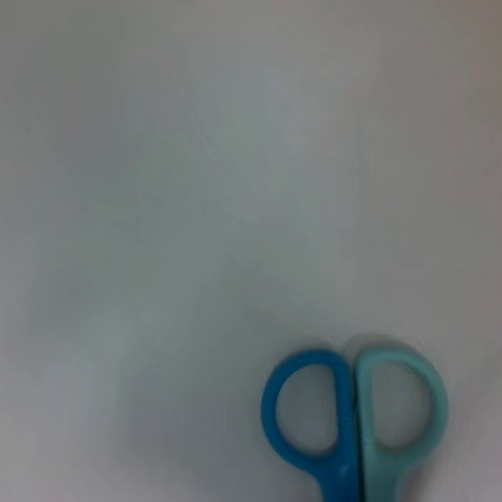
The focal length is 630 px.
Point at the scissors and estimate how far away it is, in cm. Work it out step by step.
Position in the image: (365, 471)
Edge pixels: (263, 424), (446, 424)
Apparent size = 446 − 263 = 183 px
Actual size ≈ 5.3 cm
Distance from the camera = focal length × actual size ÷ apparent size = 630 × 5.3 ÷ 183 = 18.2 cm
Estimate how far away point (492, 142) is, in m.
0.188
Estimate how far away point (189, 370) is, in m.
0.190
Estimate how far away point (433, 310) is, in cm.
18.7
